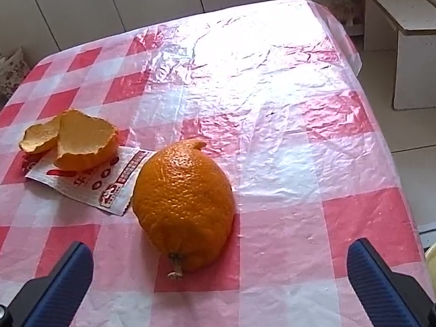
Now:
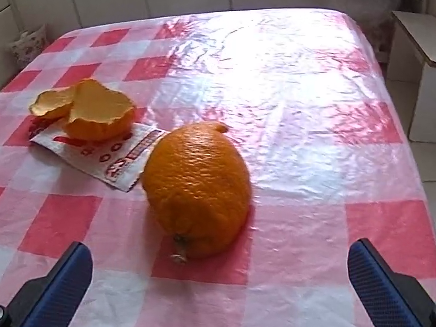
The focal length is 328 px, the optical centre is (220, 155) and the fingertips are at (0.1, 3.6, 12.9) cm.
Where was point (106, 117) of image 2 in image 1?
[92, 146]
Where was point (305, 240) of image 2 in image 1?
[288, 241]
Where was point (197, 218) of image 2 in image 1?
[186, 236]
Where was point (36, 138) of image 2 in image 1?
[30, 174]
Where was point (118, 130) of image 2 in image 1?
[105, 157]
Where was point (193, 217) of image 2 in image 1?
[182, 236]
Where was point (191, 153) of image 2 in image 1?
[172, 176]
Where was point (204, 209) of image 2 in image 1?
[191, 227]
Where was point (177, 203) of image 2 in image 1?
[166, 225]
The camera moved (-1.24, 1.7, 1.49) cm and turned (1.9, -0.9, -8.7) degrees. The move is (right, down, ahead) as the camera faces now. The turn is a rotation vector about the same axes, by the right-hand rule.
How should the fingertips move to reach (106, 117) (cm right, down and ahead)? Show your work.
Match in image 1: (92, 146)
Lens distortion: small
Corrected for the turn = (92, 146) rotated by (-1.9, 0.9, 8.7) degrees = (100, 138)
Shift in y = 138 - 117 = 21 px
Pixels from centre = 138 - 155 = -17 px
Depth = (focal length × move down - pixels from centre × move ahead) / shift = (328 × 1.7 - (-17) × 1.49) / 21 = (557.6 - (-25.33)) / 21 = 582.93 / 21 = 27.8 cm
Right of the camera ≈ -10.2 cm
Down from the camera ≈ -3.4 cm
From the fingertips = (right, down, depth) - fingertips = (-10.2, -3.4, 27.8) - (0.1, 3.6, 12.9) = (-10.3, -7.0, 14.9) cm
If I closed now, would that point be between the fingertips? no
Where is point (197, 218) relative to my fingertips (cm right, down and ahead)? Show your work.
Match in image 1: (186, 236)
Lens distortion: small
Corrected for the turn = (186, 236) rotated by (-1.9, 0.9, 8.7) degrees = (178, 242)
Shift in y = 242 - 218 = 24 px
Pixels from centre = 242 - 155 = 87 px
Depth = (focal length × move down - pixels from centre × move ahead) / shift = (328 × 1.7 - 87 × 1.49) / 24 = (557.6 - 129.63) / 24 = 427.97 / 24 = 17.8 cm
Right of the camera = (x - centre x) × depth / focal length = (197 - 220) × 17.8 / 328 = -1.2 cm
Down from the camera = (y - centre y) × depth / focal length = (218 - 155) × 17.8 / 328 = 3.4 cm
From the fingertips = (right, down, depth) - fingertips = (-1.2, 3.4, 17.8) - (0.1, 3.6, 12.9) = (-1.3, -0.2, 4.9) cm
If I closed now, would that point be between the fingertips? no
